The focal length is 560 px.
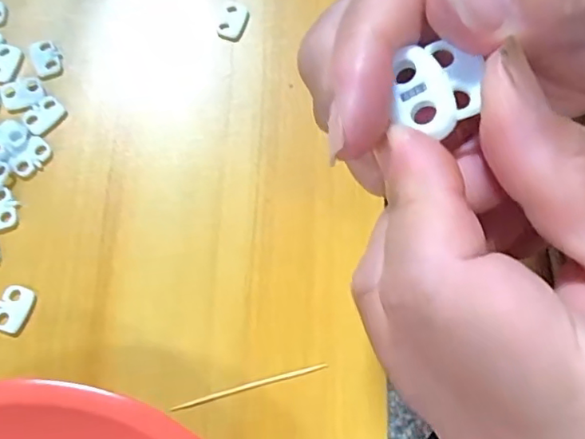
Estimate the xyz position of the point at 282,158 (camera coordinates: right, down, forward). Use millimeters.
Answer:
(-4, -27, 248)

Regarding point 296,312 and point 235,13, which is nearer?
point 296,312

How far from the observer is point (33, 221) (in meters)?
0.238

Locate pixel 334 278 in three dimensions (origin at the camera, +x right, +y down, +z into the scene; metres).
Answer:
(0.018, 0.025, 0.234)

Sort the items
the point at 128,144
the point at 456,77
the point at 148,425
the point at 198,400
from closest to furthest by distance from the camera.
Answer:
1. the point at 456,77
2. the point at 148,425
3. the point at 198,400
4. the point at 128,144

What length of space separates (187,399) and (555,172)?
0.168 m

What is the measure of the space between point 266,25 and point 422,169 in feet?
0.609

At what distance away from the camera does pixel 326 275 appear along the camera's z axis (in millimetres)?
234

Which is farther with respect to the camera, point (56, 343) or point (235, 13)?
point (235, 13)

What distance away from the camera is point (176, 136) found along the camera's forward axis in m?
0.248

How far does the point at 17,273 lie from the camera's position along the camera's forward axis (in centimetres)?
23.3

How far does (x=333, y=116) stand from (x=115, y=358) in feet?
0.507

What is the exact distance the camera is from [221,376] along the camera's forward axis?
22.3 centimetres

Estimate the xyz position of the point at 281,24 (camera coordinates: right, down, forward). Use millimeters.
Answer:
(-5, -94, 269)

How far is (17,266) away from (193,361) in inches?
3.34

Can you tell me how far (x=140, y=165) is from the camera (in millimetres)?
243

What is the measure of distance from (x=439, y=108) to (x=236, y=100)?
0.151 m

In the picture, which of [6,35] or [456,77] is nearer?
[456,77]

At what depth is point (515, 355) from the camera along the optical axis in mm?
89

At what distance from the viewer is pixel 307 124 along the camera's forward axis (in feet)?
0.837

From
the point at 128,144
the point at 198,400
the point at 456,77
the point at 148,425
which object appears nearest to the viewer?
the point at 456,77

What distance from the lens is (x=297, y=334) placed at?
22.8cm
